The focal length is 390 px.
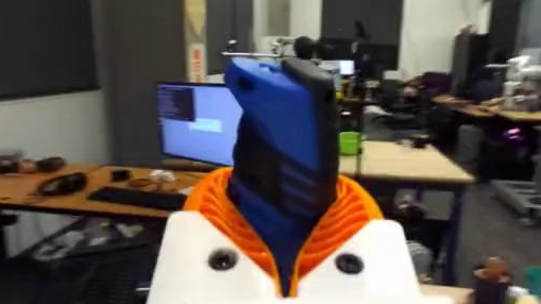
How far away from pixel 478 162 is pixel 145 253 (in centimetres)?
484.8

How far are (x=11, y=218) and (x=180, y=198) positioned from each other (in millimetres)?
859

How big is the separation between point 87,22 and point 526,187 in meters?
4.438

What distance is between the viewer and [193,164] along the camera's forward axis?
2.099 meters

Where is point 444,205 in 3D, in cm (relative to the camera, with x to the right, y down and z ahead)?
(135.4, 41.8, 301.4)

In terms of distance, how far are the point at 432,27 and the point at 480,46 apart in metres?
1.013

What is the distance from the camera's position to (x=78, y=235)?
266.1 cm

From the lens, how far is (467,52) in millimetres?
6204

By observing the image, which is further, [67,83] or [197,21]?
[197,21]

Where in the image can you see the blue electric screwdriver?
(285,135)

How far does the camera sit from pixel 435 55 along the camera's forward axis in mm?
7007

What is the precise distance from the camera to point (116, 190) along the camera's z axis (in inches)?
64.73

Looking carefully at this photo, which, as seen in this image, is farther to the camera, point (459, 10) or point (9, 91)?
point (459, 10)

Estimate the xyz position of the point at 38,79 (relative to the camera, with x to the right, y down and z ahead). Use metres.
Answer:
(-1.441, -0.454, 2.420)

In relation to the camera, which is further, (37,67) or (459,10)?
(459,10)

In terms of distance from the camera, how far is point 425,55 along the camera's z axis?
702.2 centimetres

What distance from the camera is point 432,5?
682.6 centimetres

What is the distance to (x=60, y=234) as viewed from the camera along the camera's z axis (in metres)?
2.635
